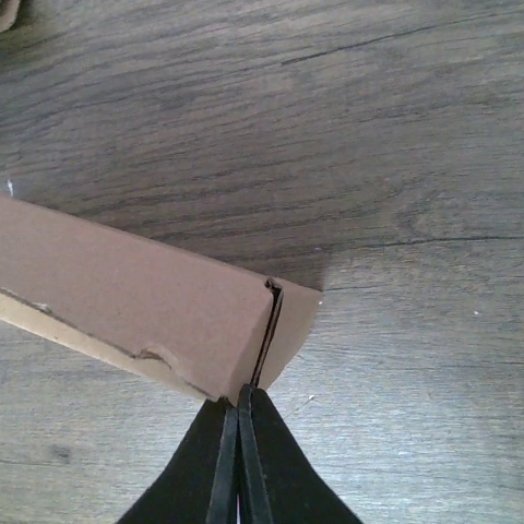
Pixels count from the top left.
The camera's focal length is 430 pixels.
alignment offset from the tool axis to the box at pixel 103,284 (cm; positive means right and down) = [-3, -2]
